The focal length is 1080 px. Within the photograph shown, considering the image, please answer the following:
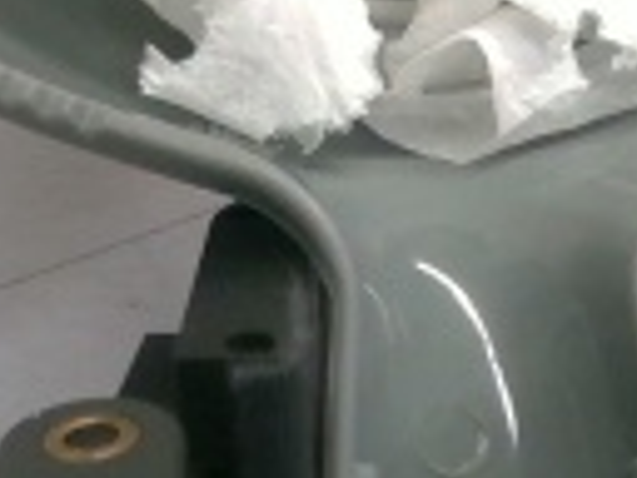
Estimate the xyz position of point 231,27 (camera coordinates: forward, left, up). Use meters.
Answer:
(0.103, 0.008, 0.019)

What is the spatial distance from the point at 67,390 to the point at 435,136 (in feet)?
0.293

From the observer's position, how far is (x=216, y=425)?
8.0cm

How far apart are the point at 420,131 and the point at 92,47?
0.033 m

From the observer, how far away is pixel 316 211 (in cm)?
9.3

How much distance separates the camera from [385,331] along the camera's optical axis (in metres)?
0.094

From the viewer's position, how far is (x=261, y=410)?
7.8 cm

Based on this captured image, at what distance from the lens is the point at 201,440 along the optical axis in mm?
80

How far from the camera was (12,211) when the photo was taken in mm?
189

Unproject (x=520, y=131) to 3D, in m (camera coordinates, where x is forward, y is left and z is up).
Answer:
(0.109, -0.020, 0.011)

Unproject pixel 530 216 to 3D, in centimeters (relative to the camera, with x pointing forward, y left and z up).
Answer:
(10.0, -2.0, 0.2)

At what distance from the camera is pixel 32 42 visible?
0.353 ft

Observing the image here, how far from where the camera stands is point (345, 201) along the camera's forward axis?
0.103 m

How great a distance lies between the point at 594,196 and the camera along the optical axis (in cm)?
10.1
